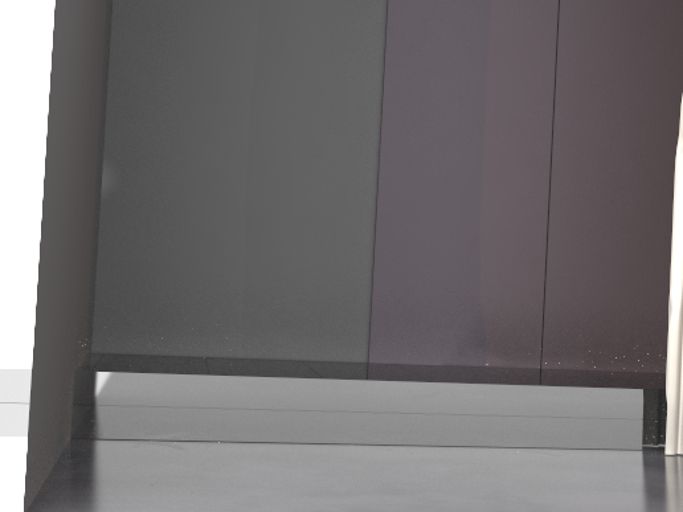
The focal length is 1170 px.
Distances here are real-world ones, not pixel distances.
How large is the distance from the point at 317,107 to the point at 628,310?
2.13 meters

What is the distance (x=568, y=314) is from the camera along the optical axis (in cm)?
665

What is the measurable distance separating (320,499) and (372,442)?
136 cm

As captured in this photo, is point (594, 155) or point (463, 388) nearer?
point (463, 388)

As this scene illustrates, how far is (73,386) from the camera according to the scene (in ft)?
17.3

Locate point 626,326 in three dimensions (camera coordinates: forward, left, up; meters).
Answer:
(6.70, -1.65, -0.41)

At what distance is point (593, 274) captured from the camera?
21.9 feet

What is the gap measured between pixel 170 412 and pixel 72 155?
4.47 feet

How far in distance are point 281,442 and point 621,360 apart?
7.53ft

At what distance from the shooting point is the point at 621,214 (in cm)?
669

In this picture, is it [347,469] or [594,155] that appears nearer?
[347,469]

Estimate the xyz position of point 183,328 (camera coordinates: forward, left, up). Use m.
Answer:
(6.37, 0.84, -0.39)

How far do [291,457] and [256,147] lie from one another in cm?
204

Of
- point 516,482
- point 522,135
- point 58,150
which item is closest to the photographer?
point 58,150

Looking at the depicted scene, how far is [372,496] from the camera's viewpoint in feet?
13.8

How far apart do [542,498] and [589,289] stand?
256cm

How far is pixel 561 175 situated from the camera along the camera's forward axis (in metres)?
6.65

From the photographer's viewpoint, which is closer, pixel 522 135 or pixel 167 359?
pixel 167 359

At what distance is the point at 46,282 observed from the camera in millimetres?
3949

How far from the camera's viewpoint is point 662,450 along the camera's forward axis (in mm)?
5669

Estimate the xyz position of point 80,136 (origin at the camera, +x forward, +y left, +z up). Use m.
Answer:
(4.85, 1.05, 0.48)

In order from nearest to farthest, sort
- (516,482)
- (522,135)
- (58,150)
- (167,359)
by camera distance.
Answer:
(58,150), (516,482), (167,359), (522,135)

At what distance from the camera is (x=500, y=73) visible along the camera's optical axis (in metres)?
6.60
